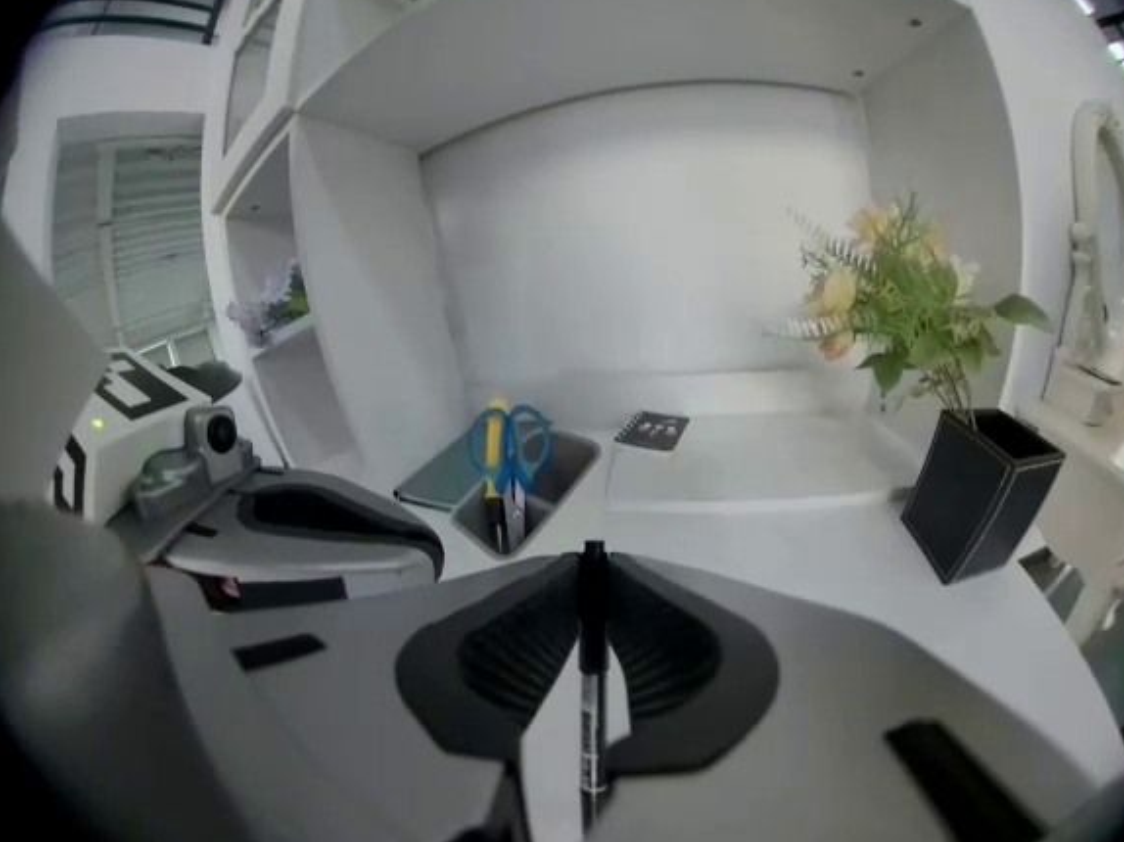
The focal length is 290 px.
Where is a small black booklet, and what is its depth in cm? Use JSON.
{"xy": [653, 427], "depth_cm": 40.8}
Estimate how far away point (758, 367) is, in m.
0.42
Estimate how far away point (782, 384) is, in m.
0.40
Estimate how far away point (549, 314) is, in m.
0.46
